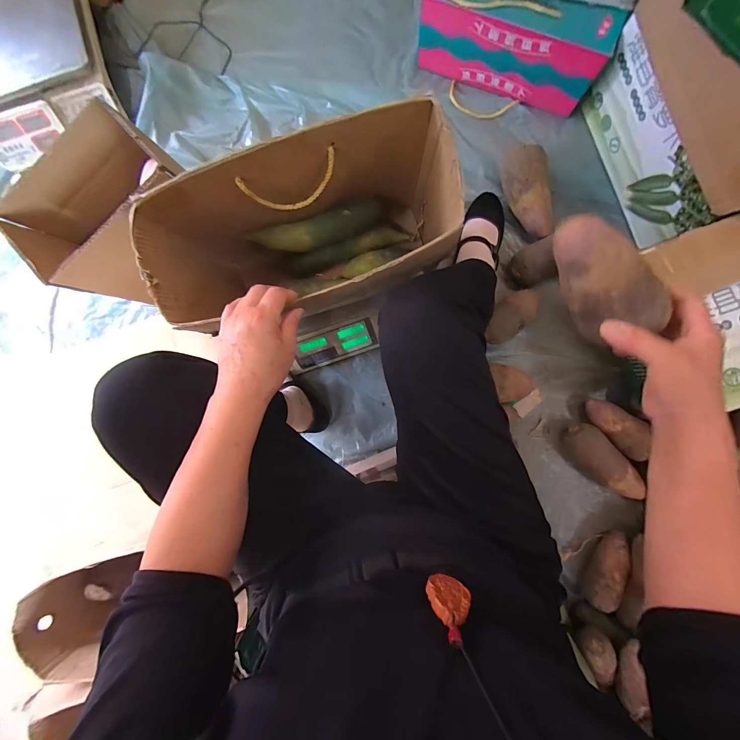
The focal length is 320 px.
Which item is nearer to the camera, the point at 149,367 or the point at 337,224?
the point at 149,367

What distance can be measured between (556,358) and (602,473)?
252mm

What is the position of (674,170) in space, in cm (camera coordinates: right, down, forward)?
(51.4, -33.6, 54.2)

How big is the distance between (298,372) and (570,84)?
2.507 feet

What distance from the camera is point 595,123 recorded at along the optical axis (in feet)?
2.125

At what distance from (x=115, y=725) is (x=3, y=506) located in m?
1.051

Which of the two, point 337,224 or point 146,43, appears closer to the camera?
point 337,224

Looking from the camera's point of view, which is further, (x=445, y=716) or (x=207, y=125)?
(x=207, y=125)

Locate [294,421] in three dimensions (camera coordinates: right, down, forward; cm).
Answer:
(-13.6, 9.3, 58.3)

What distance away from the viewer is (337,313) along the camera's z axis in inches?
24.23

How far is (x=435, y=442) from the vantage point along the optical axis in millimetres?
339

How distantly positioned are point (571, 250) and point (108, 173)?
77.5 cm

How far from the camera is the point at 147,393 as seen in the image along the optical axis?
440 millimetres

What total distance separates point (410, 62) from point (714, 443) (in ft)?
2.833

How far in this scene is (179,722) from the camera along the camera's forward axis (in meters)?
0.212

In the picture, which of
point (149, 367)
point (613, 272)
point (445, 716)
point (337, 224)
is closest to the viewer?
point (445, 716)

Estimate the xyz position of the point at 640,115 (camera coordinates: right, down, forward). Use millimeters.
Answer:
(470, -442, 559)

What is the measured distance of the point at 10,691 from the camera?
92.8cm

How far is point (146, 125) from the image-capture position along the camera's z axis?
71.5 centimetres

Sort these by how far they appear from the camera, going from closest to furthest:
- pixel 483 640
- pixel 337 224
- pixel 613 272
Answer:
pixel 483 640
pixel 613 272
pixel 337 224

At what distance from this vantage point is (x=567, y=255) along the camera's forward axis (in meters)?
0.294

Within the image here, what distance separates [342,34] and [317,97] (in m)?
0.159

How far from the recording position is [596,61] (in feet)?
1.807
